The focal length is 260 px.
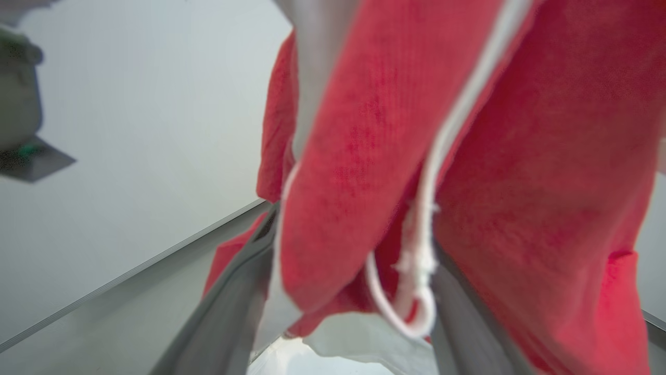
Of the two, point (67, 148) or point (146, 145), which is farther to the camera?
point (146, 145)

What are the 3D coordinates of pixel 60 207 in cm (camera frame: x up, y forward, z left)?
(-3.2, 37.1, 41.5)

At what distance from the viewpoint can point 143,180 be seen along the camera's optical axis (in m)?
0.444

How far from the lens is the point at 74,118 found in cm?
33.7

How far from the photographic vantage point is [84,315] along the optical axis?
1.569 ft

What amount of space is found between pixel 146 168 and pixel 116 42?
0.197 meters

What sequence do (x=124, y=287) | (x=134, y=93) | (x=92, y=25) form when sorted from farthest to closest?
(x=124, y=287)
(x=134, y=93)
(x=92, y=25)

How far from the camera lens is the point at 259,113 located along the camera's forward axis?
0.550 m

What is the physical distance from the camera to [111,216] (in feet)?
1.417

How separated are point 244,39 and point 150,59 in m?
0.158

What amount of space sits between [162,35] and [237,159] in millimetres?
262

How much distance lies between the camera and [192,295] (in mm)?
542

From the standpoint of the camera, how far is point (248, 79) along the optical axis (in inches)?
19.55

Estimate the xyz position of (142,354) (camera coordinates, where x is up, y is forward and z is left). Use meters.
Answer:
(-0.305, 0.446, 0.345)

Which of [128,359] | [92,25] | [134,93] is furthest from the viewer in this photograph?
[128,359]

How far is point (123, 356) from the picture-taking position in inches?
17.28

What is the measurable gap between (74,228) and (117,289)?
0.191 meters

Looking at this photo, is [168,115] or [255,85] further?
[255,85]

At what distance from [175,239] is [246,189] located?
0.186 meters

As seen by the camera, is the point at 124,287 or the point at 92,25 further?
the point at 124,287

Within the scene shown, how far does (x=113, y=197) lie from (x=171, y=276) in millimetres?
232

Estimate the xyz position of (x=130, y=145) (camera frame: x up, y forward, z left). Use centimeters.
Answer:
(6.6, 40.4, 32.5)

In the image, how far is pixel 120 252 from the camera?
47.2 cm
